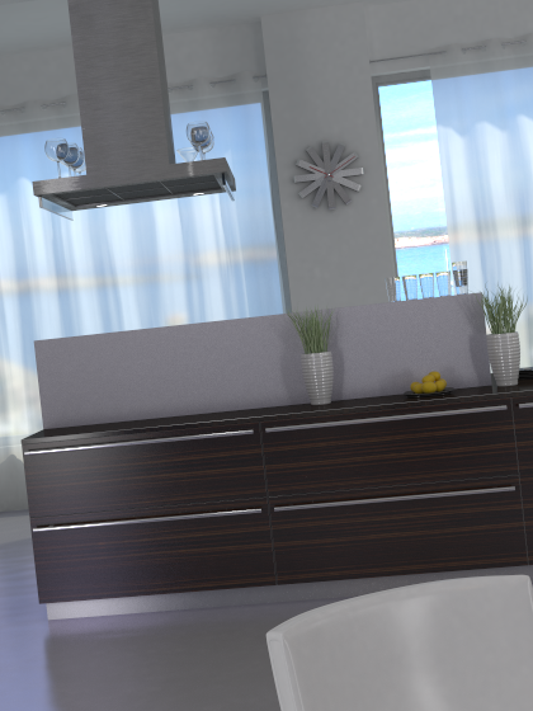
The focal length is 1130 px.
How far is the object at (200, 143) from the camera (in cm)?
578.1
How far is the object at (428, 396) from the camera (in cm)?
520.6
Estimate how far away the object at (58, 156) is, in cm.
582.9
